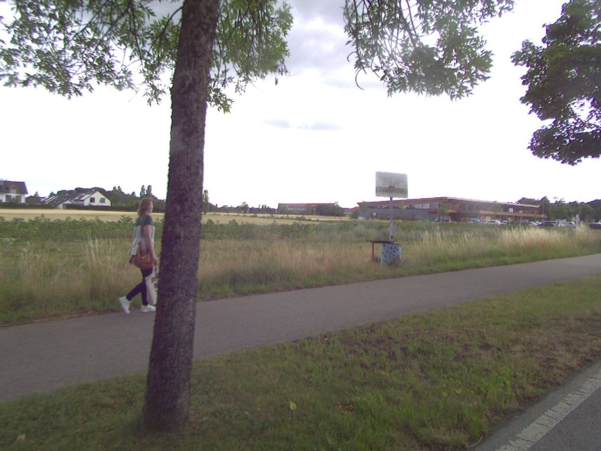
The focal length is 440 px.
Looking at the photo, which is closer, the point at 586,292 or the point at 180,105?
the point at 180,105

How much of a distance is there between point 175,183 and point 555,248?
2135 cm

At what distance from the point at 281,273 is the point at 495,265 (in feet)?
27.6

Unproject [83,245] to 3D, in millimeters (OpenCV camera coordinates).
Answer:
(-8508, 762, 16775)

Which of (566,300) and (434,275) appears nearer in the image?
(566,300)

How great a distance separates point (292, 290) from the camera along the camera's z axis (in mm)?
9020

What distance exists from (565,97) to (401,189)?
14.9ft

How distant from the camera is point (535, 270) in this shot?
45.1 ft

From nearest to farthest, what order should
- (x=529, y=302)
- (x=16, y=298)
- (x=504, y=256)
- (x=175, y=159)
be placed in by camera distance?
(x=175, y=159) < (x=16, y=298) < (x=529, y=302) < (x=504, y=256)

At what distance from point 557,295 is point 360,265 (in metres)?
4.31

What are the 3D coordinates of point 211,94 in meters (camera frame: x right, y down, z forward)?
(-0.59, -0.84, 2.90)

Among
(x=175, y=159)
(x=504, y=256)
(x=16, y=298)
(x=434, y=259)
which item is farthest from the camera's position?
(x=504, y=256)

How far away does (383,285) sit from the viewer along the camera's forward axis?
9.94m

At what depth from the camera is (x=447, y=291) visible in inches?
369

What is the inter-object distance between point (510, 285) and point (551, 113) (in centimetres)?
382

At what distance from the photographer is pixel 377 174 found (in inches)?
507

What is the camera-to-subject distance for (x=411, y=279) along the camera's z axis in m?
11.1

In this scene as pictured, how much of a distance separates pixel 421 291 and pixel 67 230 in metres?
24.9

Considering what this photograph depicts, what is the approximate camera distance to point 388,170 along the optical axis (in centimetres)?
1302

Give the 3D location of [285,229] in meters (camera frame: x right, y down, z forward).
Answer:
(-1.20, 0.26, 33.00)

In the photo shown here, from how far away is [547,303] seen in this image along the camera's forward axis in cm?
791

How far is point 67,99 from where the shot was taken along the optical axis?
203 inches

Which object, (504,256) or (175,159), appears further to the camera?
(504,256)
